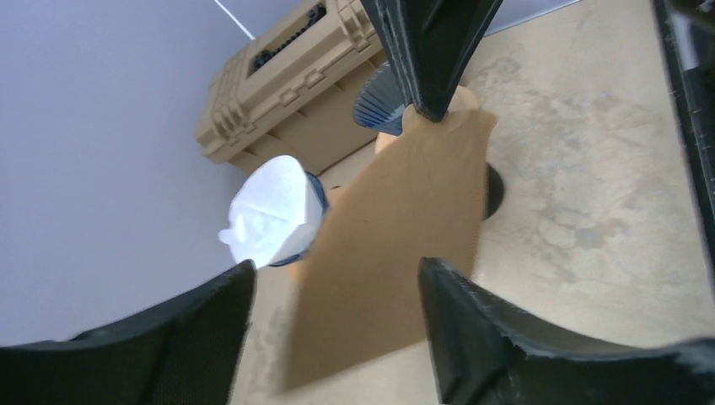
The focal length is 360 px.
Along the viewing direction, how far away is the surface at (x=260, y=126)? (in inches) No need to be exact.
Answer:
23
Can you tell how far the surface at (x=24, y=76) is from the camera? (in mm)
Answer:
523
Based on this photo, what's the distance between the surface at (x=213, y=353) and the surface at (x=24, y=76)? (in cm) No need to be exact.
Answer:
66
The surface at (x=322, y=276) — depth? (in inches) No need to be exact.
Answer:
5
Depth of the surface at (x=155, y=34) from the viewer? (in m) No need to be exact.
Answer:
0.68
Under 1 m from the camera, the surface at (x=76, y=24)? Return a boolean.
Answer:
True
